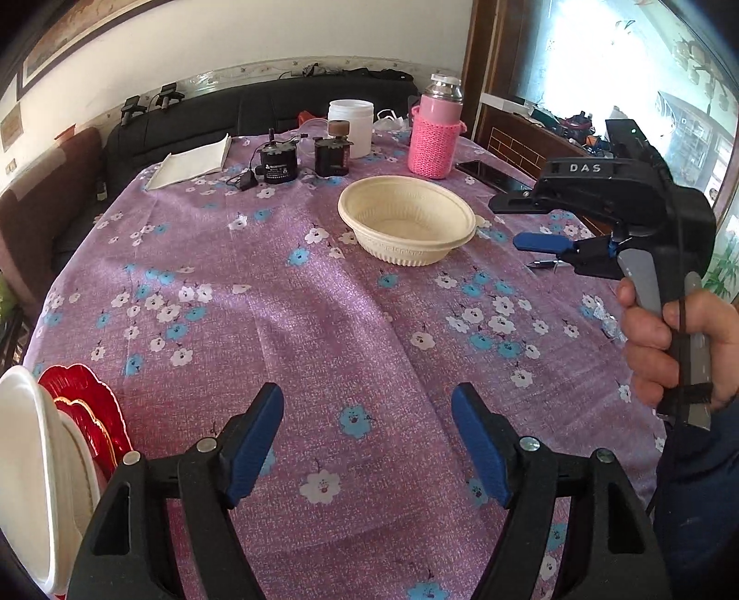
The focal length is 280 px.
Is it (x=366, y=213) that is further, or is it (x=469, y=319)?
(x=366, y=213)

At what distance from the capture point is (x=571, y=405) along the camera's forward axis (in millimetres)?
193

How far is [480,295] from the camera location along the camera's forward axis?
0.893 ft

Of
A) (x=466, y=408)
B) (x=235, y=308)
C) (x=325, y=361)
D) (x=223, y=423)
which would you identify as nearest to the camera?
(x=466, y=408)

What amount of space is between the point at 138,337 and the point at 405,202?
335 millimetres

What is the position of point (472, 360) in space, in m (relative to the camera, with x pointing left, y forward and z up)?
(-0.086, 0.221, -0.041)

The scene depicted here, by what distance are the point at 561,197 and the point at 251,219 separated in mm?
321

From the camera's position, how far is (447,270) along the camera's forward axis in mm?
290

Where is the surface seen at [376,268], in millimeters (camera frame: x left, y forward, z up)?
(-9, 283, 42)

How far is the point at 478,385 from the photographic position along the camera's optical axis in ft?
0.68

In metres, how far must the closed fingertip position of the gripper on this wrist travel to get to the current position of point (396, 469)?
0.07

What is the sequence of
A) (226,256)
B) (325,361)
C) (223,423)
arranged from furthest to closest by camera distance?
(226,256) > (325,361) > (223,423)

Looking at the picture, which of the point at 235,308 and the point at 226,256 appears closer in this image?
the point at 235,308

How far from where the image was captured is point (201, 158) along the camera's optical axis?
47.2 cm

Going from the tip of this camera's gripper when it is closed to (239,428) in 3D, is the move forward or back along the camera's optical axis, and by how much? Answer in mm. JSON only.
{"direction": "back", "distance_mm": 50}

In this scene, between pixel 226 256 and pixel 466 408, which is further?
pixel 226 256

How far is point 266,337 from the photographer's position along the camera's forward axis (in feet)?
0.72

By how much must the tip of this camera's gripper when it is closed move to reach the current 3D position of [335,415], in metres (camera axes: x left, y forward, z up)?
(0.022, 0.055, -0.037)

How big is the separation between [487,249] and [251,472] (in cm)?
33.2

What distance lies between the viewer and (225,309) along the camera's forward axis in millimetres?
236

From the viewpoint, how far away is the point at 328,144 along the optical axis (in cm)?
38.9

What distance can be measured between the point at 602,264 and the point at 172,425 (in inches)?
14.66

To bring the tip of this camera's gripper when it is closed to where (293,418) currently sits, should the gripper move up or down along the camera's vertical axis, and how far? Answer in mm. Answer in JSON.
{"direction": "down", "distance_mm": 39}

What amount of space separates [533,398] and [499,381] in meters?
0.04

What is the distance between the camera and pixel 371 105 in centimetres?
42.8

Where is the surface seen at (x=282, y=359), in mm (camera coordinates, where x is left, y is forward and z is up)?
(65, 209, -37)

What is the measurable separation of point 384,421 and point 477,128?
1.66 meters
